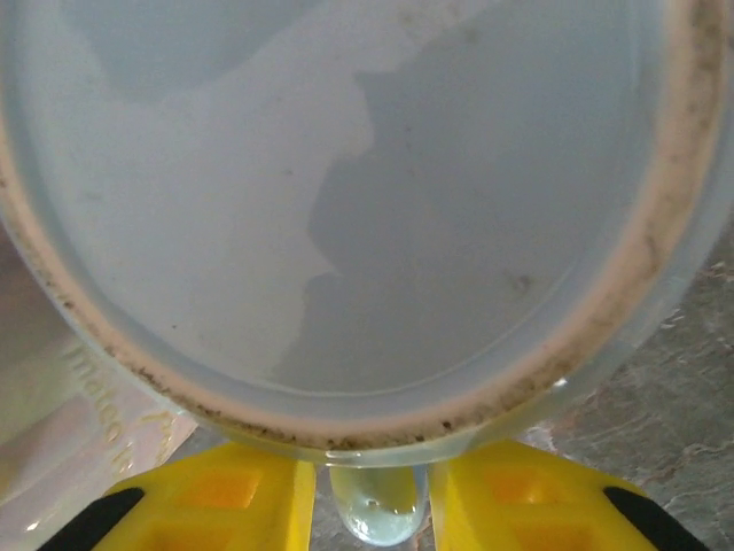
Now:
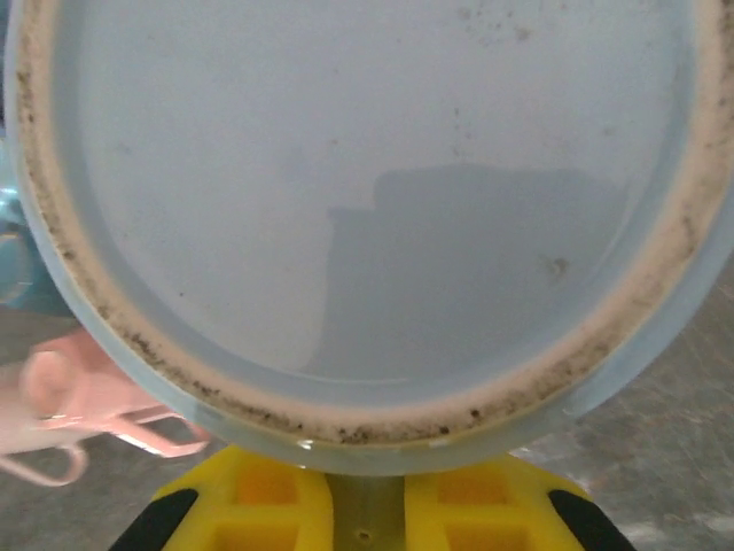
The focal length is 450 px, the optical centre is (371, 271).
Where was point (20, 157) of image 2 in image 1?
moved
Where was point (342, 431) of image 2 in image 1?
moved
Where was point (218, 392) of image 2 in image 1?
moved
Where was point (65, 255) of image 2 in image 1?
moved
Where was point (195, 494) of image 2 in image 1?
on the gripper
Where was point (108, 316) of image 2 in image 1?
moved
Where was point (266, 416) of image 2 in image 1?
moved
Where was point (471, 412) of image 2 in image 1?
moved
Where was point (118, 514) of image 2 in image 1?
out of view
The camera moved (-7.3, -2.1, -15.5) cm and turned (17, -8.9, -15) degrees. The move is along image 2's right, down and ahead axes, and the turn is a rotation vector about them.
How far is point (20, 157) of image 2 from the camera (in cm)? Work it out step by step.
Match in image 1: it moved, so can't triangulate
Estimated depth ≈ 6.2 cm
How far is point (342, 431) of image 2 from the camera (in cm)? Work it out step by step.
Match in image 1: it moved, so can't triangulate
Estimated depth ≈ 5.9 cm
